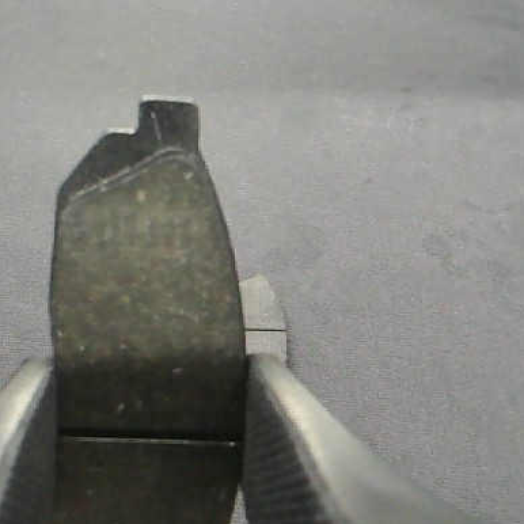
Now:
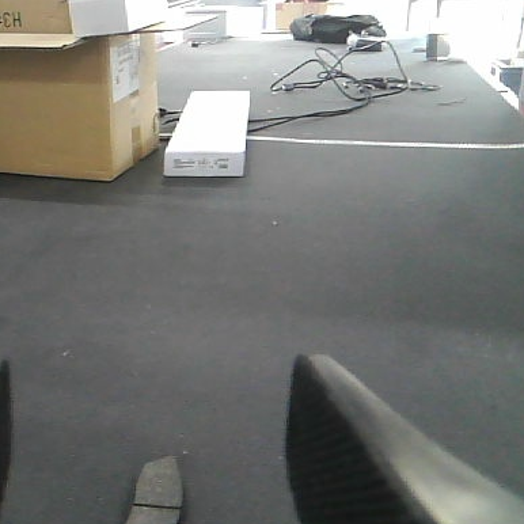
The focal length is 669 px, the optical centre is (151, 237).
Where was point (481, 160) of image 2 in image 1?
out of view
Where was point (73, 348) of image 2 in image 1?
out of view
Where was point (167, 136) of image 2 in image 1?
out of view
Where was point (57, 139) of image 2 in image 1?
out of view
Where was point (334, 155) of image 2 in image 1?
out of view
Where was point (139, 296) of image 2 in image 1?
[11, 81]
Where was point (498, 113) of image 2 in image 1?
out of view
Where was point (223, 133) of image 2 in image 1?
out of view
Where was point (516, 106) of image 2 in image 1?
out of view
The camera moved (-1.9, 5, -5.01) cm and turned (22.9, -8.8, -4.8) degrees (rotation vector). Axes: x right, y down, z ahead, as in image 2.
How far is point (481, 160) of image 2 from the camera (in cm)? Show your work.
Same point in image 1: out of view, so can't triangulate
Depth ≈ 122.1 cm
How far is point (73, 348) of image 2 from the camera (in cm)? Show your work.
Same point in image 1: out of view, so can't triangulate
Depth ≈ 66.5 cm
